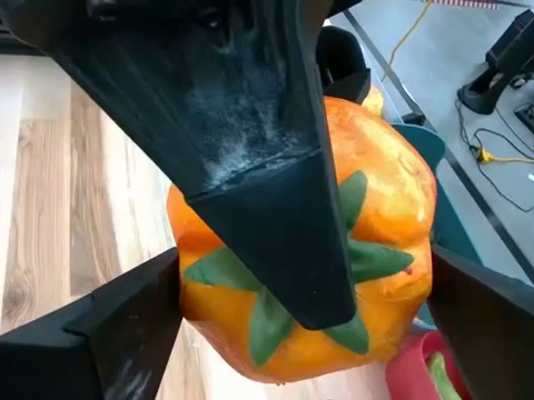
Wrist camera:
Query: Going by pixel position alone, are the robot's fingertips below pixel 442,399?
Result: No
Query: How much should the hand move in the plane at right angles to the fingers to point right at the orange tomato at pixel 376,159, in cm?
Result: Right: 2 centimeters, then up: 3 centimeters
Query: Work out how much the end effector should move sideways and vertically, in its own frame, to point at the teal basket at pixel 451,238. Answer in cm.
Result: Right: 17 centimeters, then down: 11 centimeters
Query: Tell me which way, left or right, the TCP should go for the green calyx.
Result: Right
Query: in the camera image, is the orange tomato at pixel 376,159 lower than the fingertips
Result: No
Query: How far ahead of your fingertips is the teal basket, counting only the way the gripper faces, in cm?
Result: 24 centimeters
